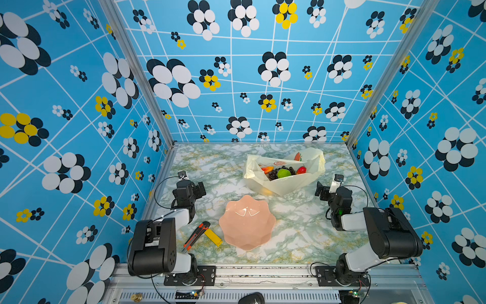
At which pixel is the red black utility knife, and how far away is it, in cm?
(204, 226), 87.4 cm
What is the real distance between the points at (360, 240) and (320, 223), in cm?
18.3
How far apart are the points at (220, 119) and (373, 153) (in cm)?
90.2
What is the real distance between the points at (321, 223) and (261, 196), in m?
0.314
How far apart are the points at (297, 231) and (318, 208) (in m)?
0.169
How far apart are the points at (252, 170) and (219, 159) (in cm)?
46.5
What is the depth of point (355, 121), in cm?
113.5
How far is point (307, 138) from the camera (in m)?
1.240
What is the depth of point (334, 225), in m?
0.718
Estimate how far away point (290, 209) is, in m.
0.940
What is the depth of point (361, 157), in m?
1.148
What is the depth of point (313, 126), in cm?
117.5
